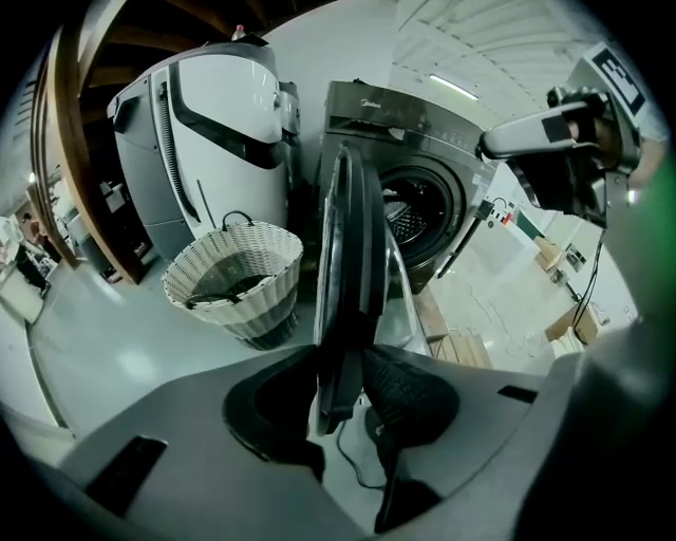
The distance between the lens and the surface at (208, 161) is 15.0 inches.
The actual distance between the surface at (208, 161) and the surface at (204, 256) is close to 14.0 inches.
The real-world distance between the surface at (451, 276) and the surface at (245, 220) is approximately 79.1 inches.
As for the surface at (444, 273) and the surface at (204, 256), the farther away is the surface at (444, 273).
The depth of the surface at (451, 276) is 64.4 inches.
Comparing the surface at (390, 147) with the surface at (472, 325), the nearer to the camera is the surface at (390, 147).
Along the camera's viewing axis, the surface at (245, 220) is 22.5 inches out.
